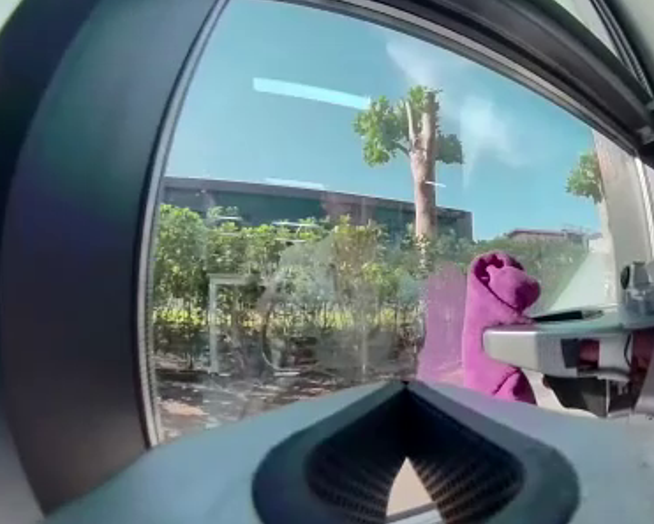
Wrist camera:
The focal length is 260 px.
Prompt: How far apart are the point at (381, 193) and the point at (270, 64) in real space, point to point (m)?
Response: 0.191 m

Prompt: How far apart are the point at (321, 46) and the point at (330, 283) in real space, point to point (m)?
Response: 0.275 m

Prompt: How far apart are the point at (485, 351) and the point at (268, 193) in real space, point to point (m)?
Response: 0.244 m

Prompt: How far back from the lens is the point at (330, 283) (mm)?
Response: 280 mm

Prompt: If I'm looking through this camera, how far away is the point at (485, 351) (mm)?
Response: 182 mm

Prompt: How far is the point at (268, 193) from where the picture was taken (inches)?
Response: 10.4 in

